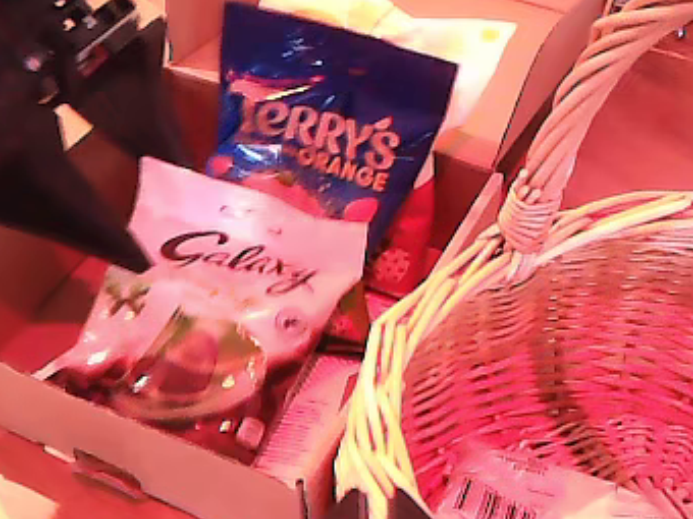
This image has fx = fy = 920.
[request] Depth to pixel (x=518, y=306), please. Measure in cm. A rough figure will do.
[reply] Approx. 35cm
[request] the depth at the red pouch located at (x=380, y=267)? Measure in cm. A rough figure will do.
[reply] Approx. 45cm
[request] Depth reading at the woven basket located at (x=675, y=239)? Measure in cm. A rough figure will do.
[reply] Approx. 33cm
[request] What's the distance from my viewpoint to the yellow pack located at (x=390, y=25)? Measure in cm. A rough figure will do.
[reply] Approx. 44cm
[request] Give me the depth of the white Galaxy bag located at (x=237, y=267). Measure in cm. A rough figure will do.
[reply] Approx. 42cm
